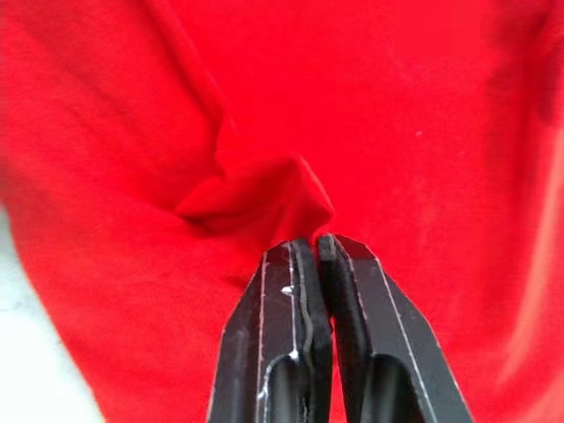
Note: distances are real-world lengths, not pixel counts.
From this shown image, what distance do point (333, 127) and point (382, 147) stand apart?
2.2cm

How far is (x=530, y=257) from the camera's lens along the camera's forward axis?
0.145 metres

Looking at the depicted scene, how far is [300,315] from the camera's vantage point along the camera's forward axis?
0.215 feet

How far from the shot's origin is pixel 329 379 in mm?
65

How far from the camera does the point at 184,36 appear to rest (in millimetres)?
110

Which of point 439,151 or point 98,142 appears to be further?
point 439,151

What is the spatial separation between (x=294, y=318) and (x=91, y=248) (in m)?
0.076

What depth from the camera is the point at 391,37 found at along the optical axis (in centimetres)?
13.7

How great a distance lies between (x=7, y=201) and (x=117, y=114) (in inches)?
1.63

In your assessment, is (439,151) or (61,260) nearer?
(61,260)

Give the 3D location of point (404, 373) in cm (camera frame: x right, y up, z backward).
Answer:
(2.0, -2.7, -5.6)

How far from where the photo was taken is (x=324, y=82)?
0.131 meters

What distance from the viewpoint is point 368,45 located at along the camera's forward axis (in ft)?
0.442

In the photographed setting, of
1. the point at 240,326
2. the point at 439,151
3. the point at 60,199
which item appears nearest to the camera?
the point at 240,326

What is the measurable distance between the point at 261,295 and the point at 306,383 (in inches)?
0.70

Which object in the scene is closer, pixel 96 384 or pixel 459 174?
pixel 96 384

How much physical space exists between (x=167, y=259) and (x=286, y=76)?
0.252 ft

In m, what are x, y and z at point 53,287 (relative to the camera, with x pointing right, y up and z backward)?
(-0.071, -0.024, -0.106)

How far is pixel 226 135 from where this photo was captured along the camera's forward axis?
0.113m

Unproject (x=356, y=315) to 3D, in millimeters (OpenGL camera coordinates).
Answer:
(14, -20, -65)

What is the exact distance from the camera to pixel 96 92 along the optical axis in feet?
0.359

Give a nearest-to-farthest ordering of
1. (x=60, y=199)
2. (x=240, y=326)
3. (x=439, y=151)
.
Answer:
(x=240, y=326) < (x=60, y=199) < (x=439, y=151)

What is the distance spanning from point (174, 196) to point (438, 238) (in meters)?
0.105
